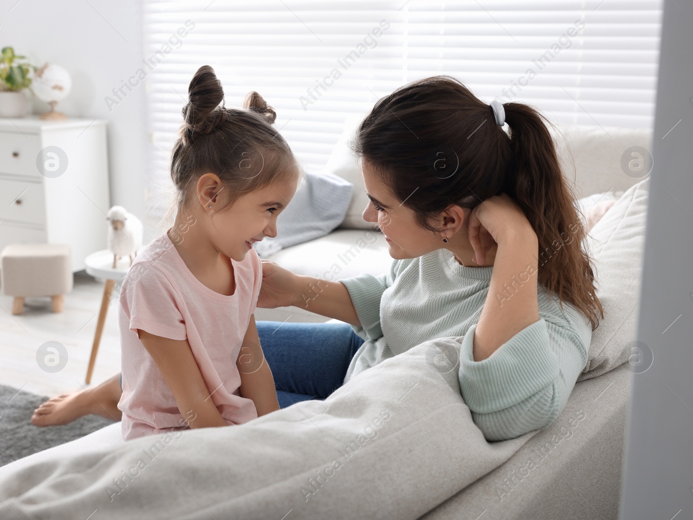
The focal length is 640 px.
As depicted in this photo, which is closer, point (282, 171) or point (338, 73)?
point (282, 171)

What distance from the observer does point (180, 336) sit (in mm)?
1003

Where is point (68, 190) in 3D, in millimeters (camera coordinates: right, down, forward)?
(-1459, -366, 3352)

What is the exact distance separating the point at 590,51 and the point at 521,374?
7.69 feet

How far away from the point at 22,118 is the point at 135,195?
70 cm

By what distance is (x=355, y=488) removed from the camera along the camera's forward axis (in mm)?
526

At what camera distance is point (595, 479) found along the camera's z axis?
751 millimetres

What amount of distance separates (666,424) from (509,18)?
2683 millimetres

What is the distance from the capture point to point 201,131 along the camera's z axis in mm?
1060

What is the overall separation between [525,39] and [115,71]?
218cm

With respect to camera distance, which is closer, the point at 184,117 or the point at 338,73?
the point at 184,117

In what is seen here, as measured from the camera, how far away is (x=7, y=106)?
11.2ft

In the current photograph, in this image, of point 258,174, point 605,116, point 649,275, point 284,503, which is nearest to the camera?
point 649,275

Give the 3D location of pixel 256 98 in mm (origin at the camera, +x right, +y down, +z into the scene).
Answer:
(-164, -295, 1169)

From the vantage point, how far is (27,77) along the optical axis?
137 inches

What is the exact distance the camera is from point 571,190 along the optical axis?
3.61ft

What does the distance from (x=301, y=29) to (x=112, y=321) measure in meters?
1.71

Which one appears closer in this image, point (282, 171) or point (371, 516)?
point (371, 516)

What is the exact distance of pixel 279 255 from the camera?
2.36 meters

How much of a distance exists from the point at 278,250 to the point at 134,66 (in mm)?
1765

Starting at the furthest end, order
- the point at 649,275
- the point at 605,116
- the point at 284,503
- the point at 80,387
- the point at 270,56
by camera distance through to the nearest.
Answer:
the point at 270,56
the point at 605,116
the point at 80,387
the point at 284,503
the point at 649,275

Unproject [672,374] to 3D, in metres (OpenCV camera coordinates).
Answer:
(0.22, 0.08, 0.43)

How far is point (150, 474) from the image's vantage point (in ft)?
1.61
